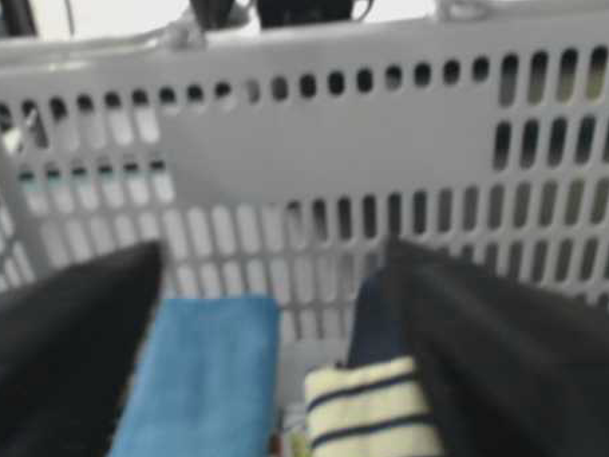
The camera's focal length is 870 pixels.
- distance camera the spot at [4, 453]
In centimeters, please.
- 8.6 cm.
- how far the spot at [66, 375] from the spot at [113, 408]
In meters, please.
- 0.025 m.
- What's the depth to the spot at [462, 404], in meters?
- 0.127 m.
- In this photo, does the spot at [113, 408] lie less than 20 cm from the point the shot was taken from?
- Yep.
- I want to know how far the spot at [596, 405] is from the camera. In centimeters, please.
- 8.1 cm.
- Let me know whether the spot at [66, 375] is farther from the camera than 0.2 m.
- Nope.
